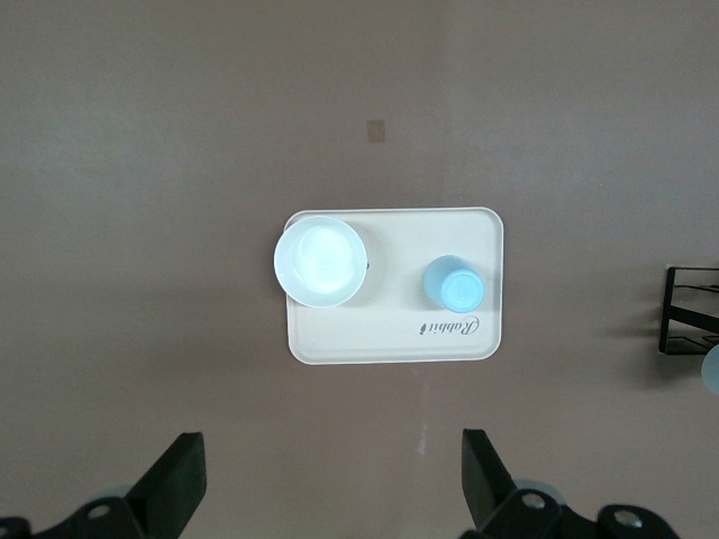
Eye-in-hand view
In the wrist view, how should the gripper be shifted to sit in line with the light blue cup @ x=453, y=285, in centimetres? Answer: 12.1 centimeters right, then 1.5 centimeters up.
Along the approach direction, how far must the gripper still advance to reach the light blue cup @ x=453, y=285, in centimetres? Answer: About 37.6 centimeters.
